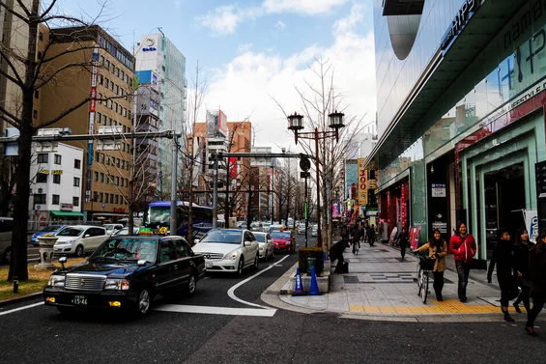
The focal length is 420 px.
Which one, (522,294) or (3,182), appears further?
(3,182)

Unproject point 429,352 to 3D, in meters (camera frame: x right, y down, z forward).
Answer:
(2.18, 2.38, 5.91)

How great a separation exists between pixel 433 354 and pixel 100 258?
249 inches

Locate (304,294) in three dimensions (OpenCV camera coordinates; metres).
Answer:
(0.82, 2.89, 10.90)

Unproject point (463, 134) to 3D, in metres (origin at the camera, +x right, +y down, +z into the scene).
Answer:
(7.22, -1.80, 16.10)

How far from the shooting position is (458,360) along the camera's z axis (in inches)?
219

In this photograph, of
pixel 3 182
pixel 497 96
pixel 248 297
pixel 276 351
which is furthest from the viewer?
pixel 3 182

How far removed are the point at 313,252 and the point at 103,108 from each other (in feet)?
217

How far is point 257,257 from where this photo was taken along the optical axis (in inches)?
677

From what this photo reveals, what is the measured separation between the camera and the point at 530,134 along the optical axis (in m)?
11.0

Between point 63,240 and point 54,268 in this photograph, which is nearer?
point 54,268

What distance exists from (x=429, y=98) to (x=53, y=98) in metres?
62.4

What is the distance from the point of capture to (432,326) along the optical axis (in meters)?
7.60

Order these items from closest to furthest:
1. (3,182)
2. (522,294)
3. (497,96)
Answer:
(522,294)
(497,96)
(3,182)

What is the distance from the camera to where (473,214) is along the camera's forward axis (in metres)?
15.3

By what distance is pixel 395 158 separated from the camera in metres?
32.2

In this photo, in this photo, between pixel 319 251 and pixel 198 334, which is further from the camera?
pixel 319 251

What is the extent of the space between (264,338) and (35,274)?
9503 millimetres

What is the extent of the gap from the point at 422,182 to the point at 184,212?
17.4 meters

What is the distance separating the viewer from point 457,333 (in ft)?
23.1

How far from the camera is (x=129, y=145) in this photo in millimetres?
20730

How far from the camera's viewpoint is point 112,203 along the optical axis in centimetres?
7286

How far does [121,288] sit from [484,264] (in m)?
12.3
